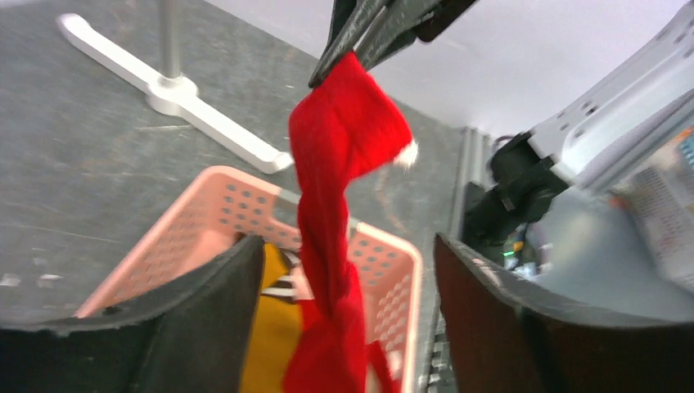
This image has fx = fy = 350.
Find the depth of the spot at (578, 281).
About 528 millimeters

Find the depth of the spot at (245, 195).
About 325 millimeters

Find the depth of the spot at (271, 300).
About 295 millimeters

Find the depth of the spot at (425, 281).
About 426 millimeters

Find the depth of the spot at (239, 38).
About 662 millimeters

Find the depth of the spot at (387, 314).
About 328 millimeters

